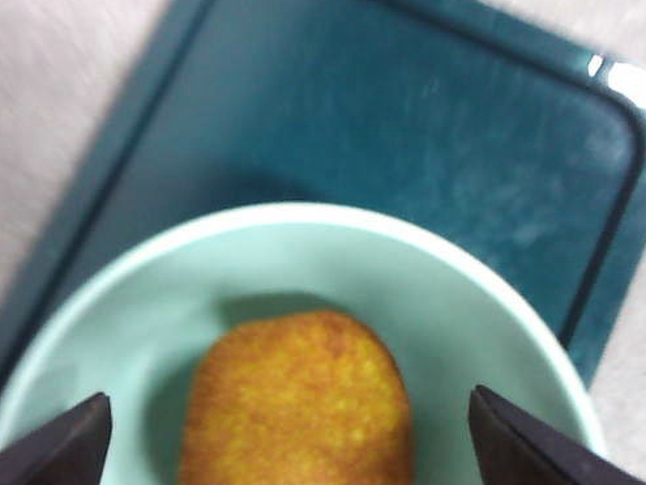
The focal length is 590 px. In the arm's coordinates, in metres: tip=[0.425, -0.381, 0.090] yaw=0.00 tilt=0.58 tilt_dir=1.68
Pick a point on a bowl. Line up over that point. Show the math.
Bowl: at (131, 335)
Spot straight below the gripper: (302, 404)
Offset right in the picture ≈ -0.044 m
Offset up in the picture ≈ 0.017 m
Picture right, in the arm's axes = (cos(yaw), sin(yaw)) = (cos(0.00), sin(0.00)) = (1.000, 0.000)
Picture up, in the arm's axes = (-sin(yaw), cos(yaw)) = (0.000, 1.000)
Move = offset right × picture right + offset up × picture up = -0.044 × (1.000, 0.000) + 0.017 × (0.000, 1.000) = (-0.044, 0.017) m
Goal = tip + move = (0.425, -0.381) + (-0.044, 0.017) = (0.381, -0.364) m
Distance to move = √((-0.044)² + 0.017²) = 0.047 m
Lined up before the move (within 0.02 m)? 0.047 ≥ 0.02, so no
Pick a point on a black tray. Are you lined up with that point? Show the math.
Black tray: at (325, 76)
Spot straight below the gripper: (302, 404)
Offset right in the picture ≈ 0.007 m
Offset up in the picture ≈ 0.101 m
Picture right, in the arm's axes = (cos(yaw), sin(yaw)) = (cos(0.00), sin(0.00)) = (1.000, 0.000)
Picture up, in the arm's axes = (-sin(yaw), cos(yaw)) = (0.000, 1.000)
Move = offset right × picture right + offset up × picture up = 0.007 × (1.000, 0.000) + 0.101 × (0.000, 1.000) = (0.007, 0.101) m
Goal = tip + move = (0.425, -0.381) + (0.007, 0.101) = (0.432, -0.280) m
Distance to move = √(0.007² + 0.101²) = 0.101 m
Lined up (within 0.02 m)? 0.101 ≥ 0.02, so no
